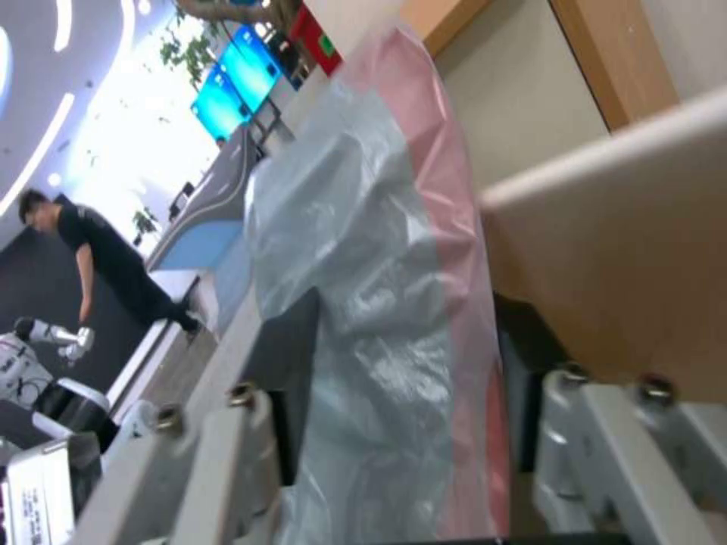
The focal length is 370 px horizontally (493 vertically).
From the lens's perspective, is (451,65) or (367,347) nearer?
(367,347)

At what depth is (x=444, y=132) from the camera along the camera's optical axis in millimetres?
121

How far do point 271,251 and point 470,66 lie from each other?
0.736 feet

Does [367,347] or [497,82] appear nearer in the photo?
[367,347]

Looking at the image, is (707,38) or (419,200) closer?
(419,200)

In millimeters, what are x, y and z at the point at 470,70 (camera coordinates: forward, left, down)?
(300, -85, -126)

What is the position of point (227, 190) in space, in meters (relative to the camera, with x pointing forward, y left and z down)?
(5.951, 2.219, -1.037)

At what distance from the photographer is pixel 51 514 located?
0.154 m

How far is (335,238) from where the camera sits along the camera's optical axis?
0.448 feet

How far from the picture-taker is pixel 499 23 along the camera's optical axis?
26.9 cm

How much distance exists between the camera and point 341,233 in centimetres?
13.5

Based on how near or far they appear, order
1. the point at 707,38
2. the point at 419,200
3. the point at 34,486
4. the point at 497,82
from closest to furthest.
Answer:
the point at 419,200 < the point at 34,486 < the point at 497,82 < the point at 707,38

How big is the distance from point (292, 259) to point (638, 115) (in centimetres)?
32.1

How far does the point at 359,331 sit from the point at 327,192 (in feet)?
0.136

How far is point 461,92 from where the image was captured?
0.315 meters

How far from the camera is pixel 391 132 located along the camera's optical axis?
0.128 metres

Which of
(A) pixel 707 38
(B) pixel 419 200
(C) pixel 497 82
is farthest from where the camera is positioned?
(A) pixel 707 38

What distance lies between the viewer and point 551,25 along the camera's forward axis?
0.849 feet

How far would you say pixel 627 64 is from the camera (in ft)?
1.066

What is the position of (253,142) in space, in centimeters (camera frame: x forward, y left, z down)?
(634.3, 192.3, -172.0)

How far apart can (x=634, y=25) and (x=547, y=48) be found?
0.808ft

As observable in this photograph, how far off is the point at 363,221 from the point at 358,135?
0.080 feet

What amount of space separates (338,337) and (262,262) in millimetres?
44
